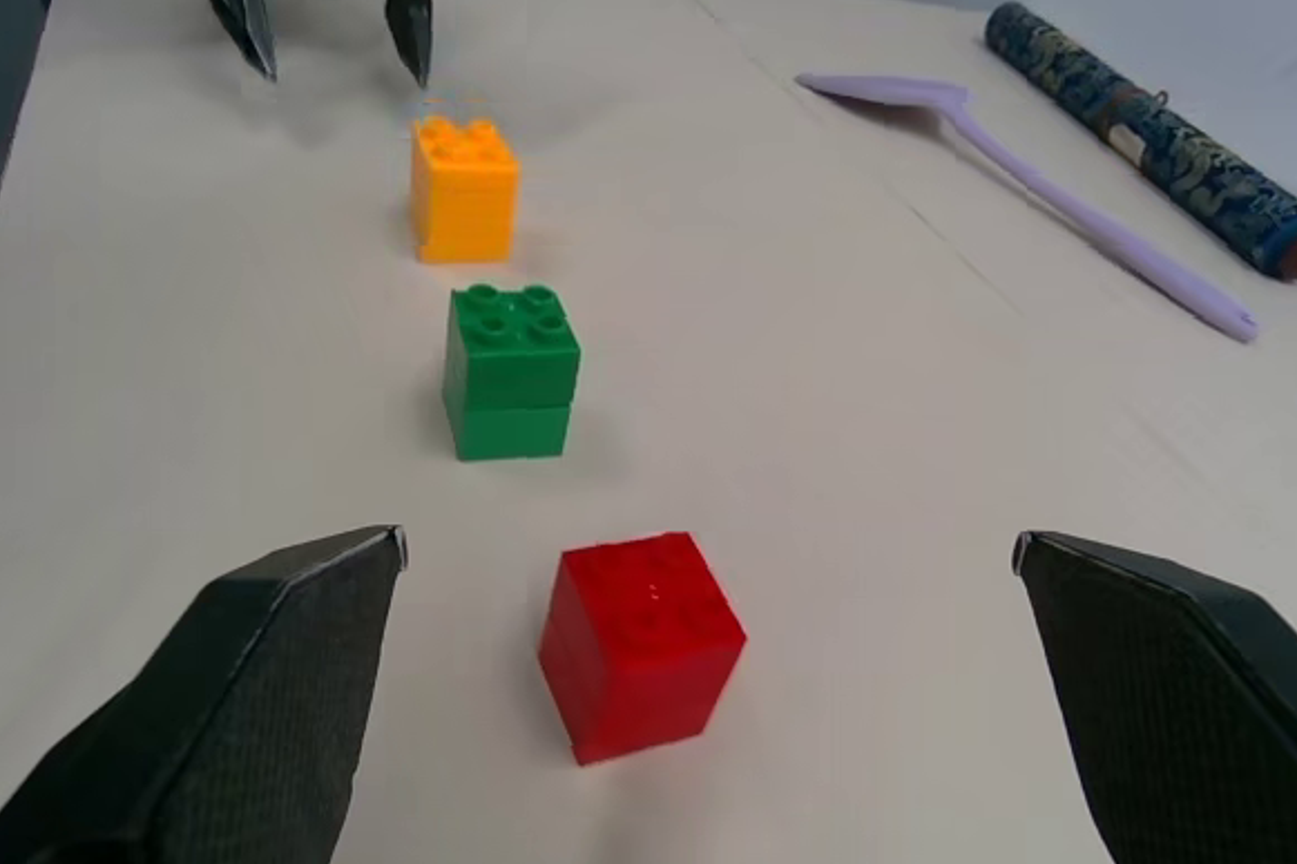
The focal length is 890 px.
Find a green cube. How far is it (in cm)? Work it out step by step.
Pixel: (510, 367)
Edge pixels: (508, 458), (515, 288)
Apparent size = sqrt((515 - 508)^2 + (458 - 288)^2) = 170 px
True size ≈ 4.8 cm
Distance from the camera = focal length * true size / apparent size = 890 * 4.8 / 170 = 25.1 cm
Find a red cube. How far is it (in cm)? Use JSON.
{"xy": [641, 641], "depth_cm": 17.5}
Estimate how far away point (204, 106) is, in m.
0.352
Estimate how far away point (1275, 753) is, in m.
0.061
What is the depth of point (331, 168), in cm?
34.2
